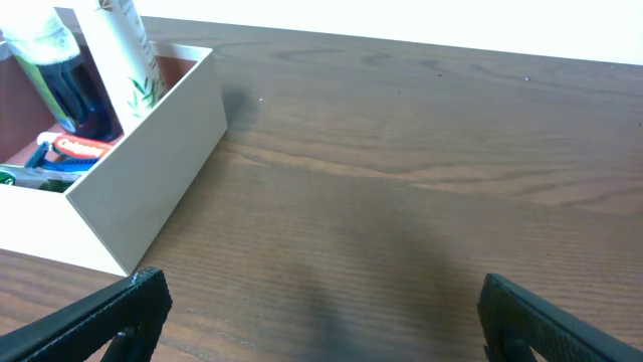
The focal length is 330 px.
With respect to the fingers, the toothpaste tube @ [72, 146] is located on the left.
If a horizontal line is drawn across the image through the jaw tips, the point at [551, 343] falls below it.
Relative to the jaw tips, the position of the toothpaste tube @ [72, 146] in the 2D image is higher.
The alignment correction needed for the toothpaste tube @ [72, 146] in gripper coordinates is 235 millimetres left and 28 millimetres down.
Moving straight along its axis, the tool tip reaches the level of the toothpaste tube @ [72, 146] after 219 millimetres.
